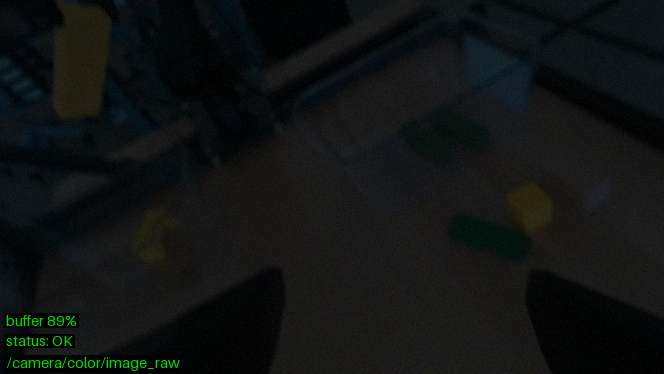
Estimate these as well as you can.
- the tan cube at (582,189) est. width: 42 mm.
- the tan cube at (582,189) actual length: 70 mm.
